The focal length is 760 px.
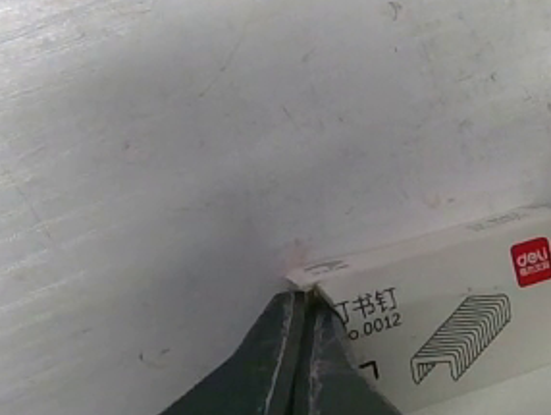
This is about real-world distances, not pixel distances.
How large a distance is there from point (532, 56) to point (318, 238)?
0.06 metres

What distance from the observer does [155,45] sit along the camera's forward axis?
0.448 ft

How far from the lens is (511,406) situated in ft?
0.55

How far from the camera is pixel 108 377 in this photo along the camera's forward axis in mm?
146

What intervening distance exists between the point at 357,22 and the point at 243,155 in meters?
0.03

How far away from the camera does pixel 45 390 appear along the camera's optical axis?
0.473 ft

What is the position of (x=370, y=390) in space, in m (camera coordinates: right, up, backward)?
(0.012, -0.023, -0.095)

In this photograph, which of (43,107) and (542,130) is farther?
(542,130)

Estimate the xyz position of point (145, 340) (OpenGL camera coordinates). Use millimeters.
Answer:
(-25, -25, -147)

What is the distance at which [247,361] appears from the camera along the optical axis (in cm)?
10.7

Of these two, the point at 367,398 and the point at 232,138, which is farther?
the point at 232,138

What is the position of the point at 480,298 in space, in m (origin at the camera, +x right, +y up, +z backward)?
(0.039, -0.017, -0.142)

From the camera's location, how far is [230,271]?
14.7 centimetres

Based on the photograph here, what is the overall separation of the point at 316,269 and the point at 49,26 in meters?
0.06

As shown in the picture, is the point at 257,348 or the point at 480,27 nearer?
the point at 257,348

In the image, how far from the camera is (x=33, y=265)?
13.9cm

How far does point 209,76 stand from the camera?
13.9 centimetres

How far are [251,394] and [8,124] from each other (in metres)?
0.07

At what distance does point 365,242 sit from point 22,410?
7.3 cm

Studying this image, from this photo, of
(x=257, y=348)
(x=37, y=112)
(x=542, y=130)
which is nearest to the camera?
(x=257, y=348)

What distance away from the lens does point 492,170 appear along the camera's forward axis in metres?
0.15

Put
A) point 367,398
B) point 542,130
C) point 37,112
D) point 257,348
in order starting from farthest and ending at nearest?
1. point 542,130
2. point 37,112
3. point 257,348
4. point 367,398
